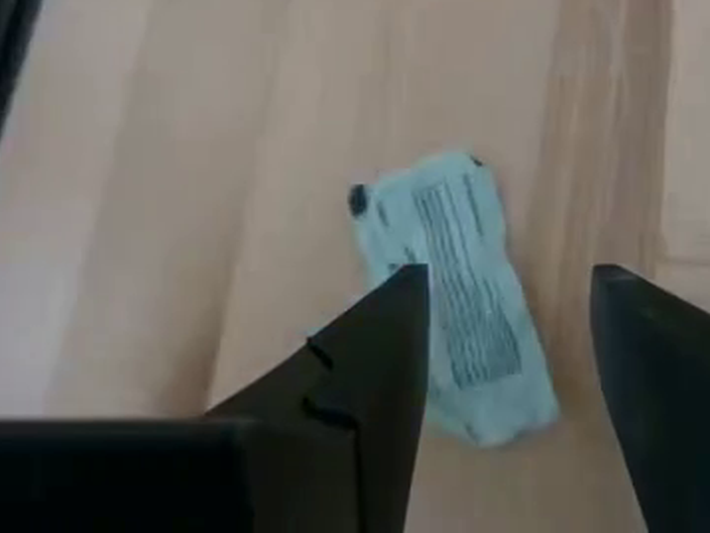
What's the fingertip-to-target distance if the target is the Stevia packet? A rough figure will do. -> about 1 in
